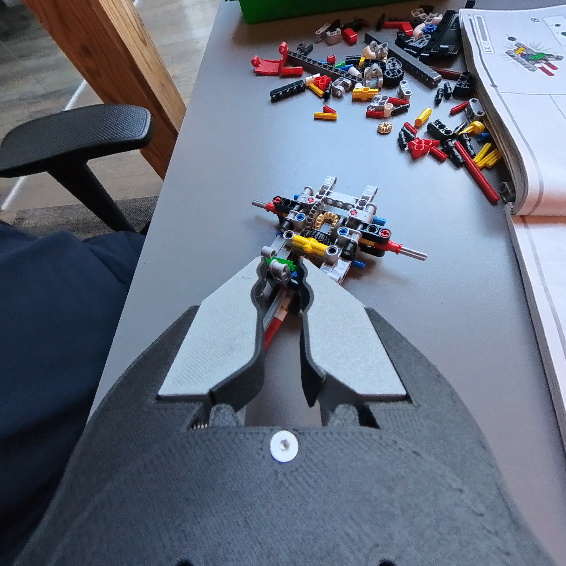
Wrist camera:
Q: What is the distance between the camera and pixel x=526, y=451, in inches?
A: 4.7
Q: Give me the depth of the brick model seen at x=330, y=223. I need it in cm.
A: 17.2
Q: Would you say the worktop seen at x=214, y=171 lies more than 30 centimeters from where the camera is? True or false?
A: False
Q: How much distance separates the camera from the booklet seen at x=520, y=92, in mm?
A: 192
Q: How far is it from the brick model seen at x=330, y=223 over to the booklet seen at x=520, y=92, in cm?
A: 19.4
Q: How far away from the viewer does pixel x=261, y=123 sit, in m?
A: 0.254
